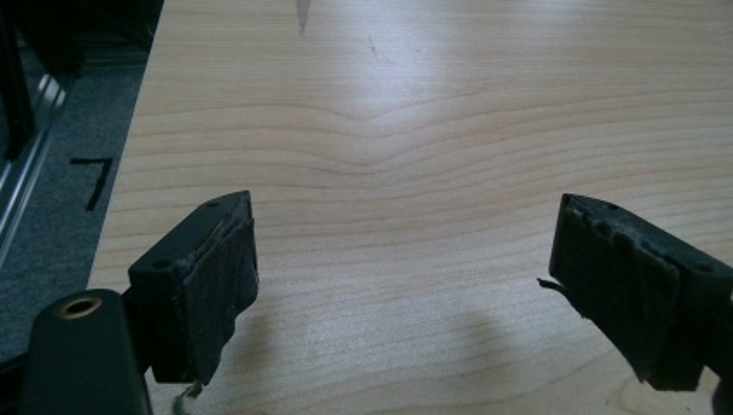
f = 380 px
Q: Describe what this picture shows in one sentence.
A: Two black gripper fingers are held open above a bare, light wooden tabletop, with a dark grey floor visible on the left.
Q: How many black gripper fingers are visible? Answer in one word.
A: Two
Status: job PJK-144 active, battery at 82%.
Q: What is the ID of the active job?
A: The job ID is PJK-144.
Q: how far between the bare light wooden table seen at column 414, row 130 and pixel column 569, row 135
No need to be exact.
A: 70 mm.
